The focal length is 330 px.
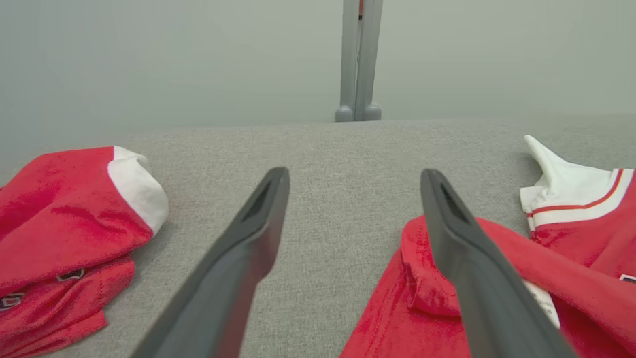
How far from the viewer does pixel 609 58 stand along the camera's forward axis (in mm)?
736

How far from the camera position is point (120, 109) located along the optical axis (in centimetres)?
67.3

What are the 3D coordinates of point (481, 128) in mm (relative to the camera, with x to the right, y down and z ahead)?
(204, -63, 397)

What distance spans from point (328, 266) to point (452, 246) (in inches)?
6.38

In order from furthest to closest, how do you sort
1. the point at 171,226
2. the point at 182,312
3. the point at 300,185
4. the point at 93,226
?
1. the point at 300,185
2. the point at 171,226
3. the point at 93,226
4. the point at 182,312

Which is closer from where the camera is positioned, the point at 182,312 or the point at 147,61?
the point at 182,312

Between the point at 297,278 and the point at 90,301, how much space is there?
0.122m

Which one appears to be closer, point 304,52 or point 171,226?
point 171,226

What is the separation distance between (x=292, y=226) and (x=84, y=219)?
14.0 centimetres

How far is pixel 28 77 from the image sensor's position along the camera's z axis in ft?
2.006

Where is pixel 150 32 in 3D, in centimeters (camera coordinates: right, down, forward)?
(-29.8, -26.2, 59.7)

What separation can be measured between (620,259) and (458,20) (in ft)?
1.904

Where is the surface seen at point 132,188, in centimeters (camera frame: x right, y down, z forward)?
(-12.1, 0.6, 22.7)

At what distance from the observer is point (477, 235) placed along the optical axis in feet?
0.251

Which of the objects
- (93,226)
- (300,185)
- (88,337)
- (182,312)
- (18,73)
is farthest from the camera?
(18,73)

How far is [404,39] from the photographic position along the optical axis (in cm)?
66.1

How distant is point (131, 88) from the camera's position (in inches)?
25.64

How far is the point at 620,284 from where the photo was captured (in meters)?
0.173

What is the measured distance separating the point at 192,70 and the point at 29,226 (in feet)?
1.582

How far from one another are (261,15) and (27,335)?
0.571 m

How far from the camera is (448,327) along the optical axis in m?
0.189

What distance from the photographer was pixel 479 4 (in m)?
0.630

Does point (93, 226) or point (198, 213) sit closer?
point (93, 226)
